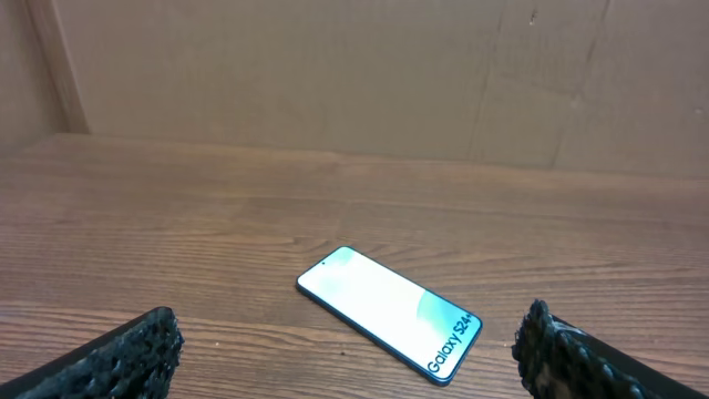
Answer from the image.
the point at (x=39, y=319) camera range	29.2cm
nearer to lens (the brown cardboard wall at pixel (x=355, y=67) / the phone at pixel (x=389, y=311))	the phone
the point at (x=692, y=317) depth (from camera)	33.1cm
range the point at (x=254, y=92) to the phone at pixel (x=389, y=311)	43.4cm
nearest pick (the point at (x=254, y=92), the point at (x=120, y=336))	the point at (x=120, y=336)
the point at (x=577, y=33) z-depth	51.6cm
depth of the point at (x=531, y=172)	59.0cm
